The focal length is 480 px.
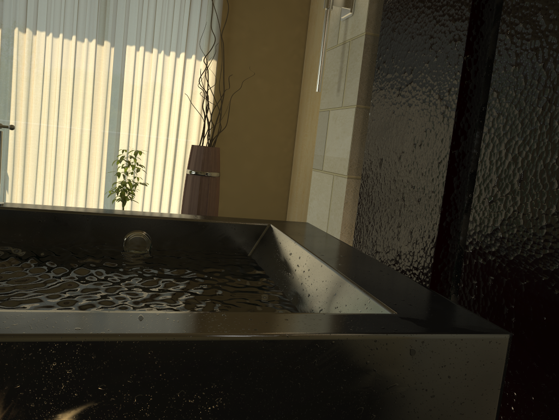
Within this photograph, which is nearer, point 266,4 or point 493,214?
point 493,214

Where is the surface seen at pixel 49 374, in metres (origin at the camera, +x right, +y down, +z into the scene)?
(-0.30, 0.22, 0.62)

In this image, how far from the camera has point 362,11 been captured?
212cm

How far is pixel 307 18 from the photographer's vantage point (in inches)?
152

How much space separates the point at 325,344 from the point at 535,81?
2.85 ft

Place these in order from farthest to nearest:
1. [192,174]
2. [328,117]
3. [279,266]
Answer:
[192,174] → [328,117] → [279,266]

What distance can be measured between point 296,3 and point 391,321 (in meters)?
3.50

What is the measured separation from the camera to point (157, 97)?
362 cm

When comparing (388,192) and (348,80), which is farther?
(348,80)

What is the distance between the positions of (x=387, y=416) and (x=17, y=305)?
2.51 ft

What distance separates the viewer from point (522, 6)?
4.04ft

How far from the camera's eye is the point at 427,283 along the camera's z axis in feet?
5.03

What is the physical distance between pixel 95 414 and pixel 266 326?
26 cm

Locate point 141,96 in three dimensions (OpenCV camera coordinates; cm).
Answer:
(-102, -78, 358)

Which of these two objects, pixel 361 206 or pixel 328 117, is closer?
pixel 361 206

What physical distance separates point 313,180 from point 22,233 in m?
1.46

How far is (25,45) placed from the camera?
11.0 feet

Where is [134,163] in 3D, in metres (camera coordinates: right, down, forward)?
(-1.10, -0.30, 3.64)

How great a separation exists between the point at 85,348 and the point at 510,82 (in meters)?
1.16

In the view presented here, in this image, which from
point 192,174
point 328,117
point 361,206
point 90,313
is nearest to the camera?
point 90,313

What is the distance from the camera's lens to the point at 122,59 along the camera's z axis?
3.50m

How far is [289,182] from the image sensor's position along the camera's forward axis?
402 centimetres

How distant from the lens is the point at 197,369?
677mm
